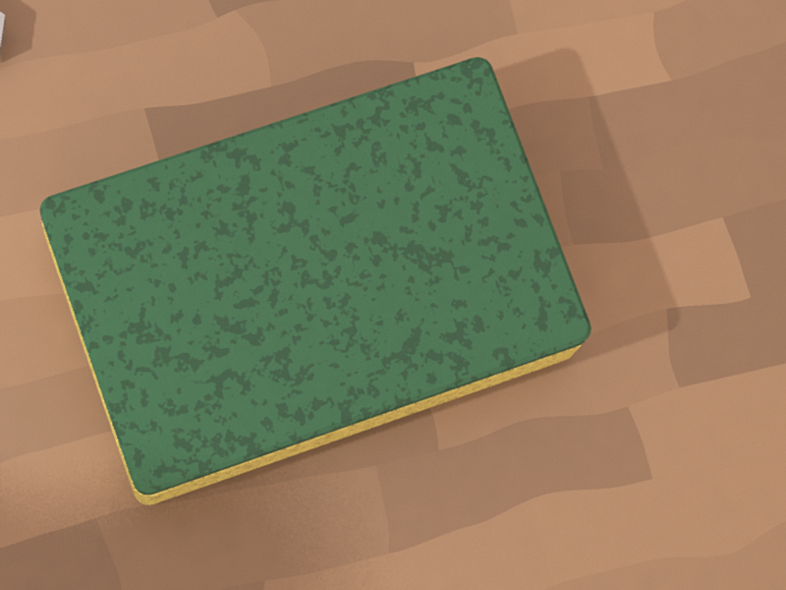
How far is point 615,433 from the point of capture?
57.2cm

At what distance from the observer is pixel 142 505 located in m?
0.558

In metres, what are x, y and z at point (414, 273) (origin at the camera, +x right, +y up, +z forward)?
(0.005, 0.005, 0.549)

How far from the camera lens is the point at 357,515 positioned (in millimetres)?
562

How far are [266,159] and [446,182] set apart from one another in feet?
0.137

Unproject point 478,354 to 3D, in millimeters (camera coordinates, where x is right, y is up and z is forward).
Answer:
(20, -14, 546)

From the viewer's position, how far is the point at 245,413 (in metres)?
0.539

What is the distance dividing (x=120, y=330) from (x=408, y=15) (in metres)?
0.111

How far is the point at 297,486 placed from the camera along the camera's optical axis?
562 mm

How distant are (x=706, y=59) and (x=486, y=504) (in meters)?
0.124

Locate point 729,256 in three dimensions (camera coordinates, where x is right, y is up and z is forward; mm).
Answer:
(82, 9, 583)

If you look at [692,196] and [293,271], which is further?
[692,196]

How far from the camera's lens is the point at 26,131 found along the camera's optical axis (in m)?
0.573

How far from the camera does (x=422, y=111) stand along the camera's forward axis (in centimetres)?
55.7

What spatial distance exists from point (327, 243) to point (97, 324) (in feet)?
0.181

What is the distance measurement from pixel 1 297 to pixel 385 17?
0.115 metres

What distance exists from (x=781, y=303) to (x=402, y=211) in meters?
0.099

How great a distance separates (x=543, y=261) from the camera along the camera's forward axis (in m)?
0.552

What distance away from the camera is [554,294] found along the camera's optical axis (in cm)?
55.1

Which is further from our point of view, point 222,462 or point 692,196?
point 692,196

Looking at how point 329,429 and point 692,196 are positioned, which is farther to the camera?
point 692,196
